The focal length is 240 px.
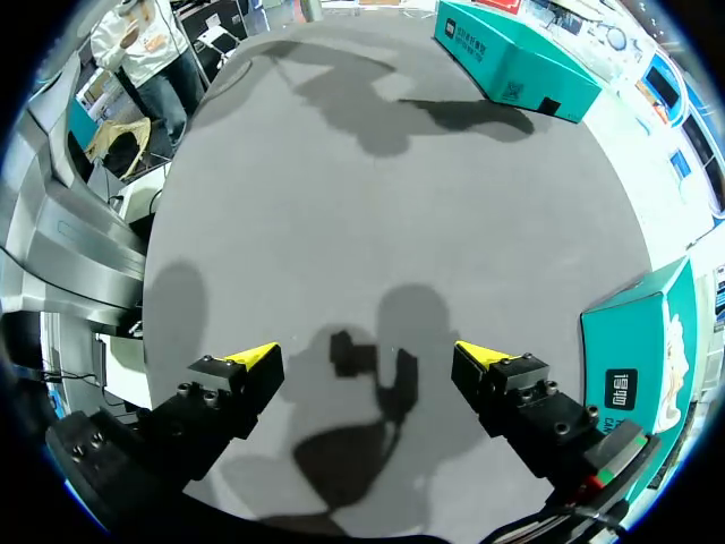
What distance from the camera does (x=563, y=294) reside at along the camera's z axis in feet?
0.768

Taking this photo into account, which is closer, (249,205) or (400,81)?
(249,205)

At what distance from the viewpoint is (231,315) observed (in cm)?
23.6

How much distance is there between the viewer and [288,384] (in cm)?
21.4

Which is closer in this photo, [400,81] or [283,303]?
[283,303]

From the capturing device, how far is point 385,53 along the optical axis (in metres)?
0.401

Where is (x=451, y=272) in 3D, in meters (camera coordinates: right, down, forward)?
(0.090, 0.013, 0.247)

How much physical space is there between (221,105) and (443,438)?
0.660m

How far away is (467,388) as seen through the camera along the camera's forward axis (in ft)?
0.279

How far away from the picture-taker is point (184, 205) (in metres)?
0.282

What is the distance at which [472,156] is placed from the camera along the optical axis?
0.973 ft

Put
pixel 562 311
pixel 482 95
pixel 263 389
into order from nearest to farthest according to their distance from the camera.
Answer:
pixel 263 389
pixel 562 311
pixel 482 95

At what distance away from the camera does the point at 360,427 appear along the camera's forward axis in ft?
0.655

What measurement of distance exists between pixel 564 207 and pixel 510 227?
0.431ft

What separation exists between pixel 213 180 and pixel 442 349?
378 mm

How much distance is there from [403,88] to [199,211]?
1.287 ft

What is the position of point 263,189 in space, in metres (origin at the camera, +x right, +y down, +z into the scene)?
(-0.136, -0.093, 0.284)

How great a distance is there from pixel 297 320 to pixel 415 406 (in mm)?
150

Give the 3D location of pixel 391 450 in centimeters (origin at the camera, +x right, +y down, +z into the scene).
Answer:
(2.5, 19.6, 19.0)

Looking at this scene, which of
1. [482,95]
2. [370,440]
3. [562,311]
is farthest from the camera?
[482,95]

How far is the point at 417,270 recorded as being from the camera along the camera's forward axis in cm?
24.9

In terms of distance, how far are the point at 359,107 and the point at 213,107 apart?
329 mm
